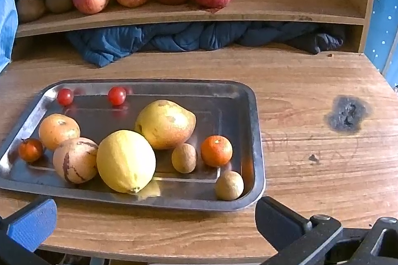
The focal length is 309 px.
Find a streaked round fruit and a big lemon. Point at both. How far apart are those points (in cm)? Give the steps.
Streaked round fruit: at (75, 159), depth ≈ 29.3 cm
Big lemon: at (126, 161), depth ≈ 27.4 cm
Difference in the image plane ≈ 5.2 cm
Depth difference = 29.3 − 27.4 = 1.9 cm
Straight-line distance = √(difference in the image plane² + depth difference²) = √(5.2² + 1.9²) = 5.5 cm
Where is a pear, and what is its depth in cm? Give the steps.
Location: (165, 124)
Opposite edges: (148, 104), (184, 142)
Apparent size = √((184 − 148)² + (142 − 104)²) = 52 px
True size ≈ 5.4 cm
Depth = focal length × true size ÷ apparent size = 309 × 5.4 ÷ 52 = 32.1 cm
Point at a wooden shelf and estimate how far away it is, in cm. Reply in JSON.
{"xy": [276, 6], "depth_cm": 46.6}
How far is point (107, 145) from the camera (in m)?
0.286
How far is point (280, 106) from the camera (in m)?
0.376
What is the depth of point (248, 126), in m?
0.341
